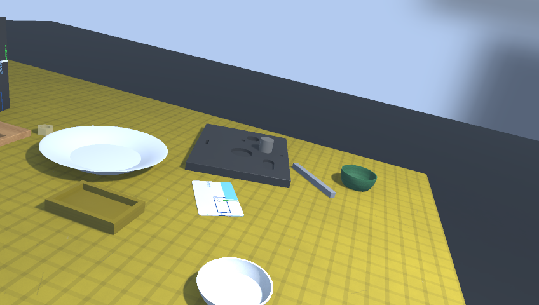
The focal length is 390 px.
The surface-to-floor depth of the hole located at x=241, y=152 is 0.2 in.
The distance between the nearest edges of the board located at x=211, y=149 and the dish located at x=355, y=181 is 3.2 in.
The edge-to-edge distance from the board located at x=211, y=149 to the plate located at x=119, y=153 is 1.1 in.
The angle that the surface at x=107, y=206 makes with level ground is 0°.
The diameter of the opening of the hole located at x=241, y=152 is 1.4 in.
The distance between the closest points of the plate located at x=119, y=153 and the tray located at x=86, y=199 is 0.5 in.
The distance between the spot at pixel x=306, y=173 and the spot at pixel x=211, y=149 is 5.9 in.
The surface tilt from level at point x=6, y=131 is 1°.
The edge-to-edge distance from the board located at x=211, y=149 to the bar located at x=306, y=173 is 0.3 in.
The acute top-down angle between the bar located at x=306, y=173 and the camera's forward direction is 34°.
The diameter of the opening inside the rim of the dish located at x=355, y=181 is 2.1 in.
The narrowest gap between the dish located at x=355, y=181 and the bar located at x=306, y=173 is 1.6 in.
